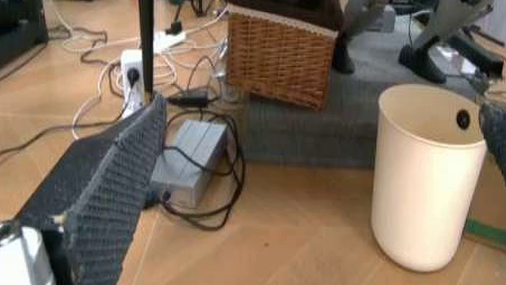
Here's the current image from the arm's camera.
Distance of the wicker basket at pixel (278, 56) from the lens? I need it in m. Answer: 1.019 meters.
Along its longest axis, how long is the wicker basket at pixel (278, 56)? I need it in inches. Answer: 11.3 inches.
